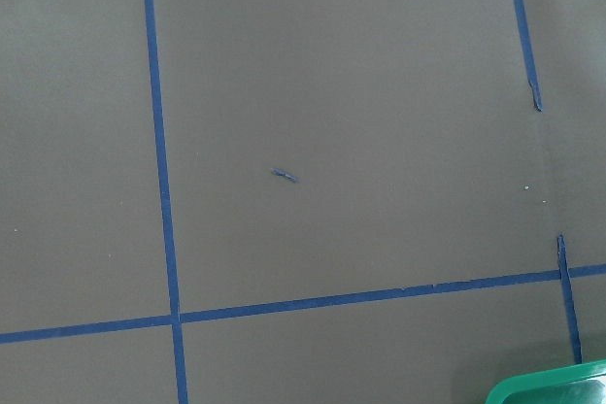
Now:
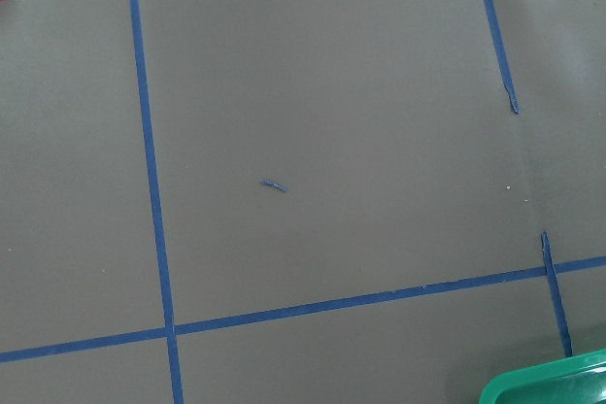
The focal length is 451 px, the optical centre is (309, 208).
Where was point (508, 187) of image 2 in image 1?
[526, 187]
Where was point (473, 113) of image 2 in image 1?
[494, 108]
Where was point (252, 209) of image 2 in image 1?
[263, 199]
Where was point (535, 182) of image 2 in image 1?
[555, 183]
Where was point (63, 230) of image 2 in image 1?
[70, 213]
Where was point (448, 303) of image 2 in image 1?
[458, 303]
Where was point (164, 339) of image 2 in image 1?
[169, 326]
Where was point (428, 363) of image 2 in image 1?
[435, 363]
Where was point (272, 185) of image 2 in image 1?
[284, 175]
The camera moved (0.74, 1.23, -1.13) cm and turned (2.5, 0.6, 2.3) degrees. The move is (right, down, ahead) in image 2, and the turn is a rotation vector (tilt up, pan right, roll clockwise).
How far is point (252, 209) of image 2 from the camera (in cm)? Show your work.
In image 1: (263, 199)
Lens distortion: small
With the camera's turn undone = (263, 199) rotated by (-2.5, -0.6, -2.3) degrees = (258, 221)
Parallax in y = 221 - 209 = 12 px
Pixels from centre = 221 - 208 = 13 px
Depth = (focal length × move down - pixels from centre × move ahead) / parallax = (451 × 1.23 - 13 × (-1.13)) / 12 = (554.73 - (-14.69)) / 12 = 569.42 / 12 = 47.5 cm
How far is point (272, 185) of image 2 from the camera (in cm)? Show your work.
In image 1: (284, 175)
Lens distortion: small
With the camera's turn undone = (284, 175) rotated by (-2.5, -0.6, -2.3) degrees = (278, 196)
Parallax in y = 196 - 185 = 11 px
Pixels from centre = 196 - 208 = -12 px
Depth = (focal length × move down - pixels from centre × move ahead) / parallax = (451 × 1.23 - (-12) × (-1.13)) / 11 = (554.73 - 13.56) / 11 = 541.17 / 11 = 49.2 cm
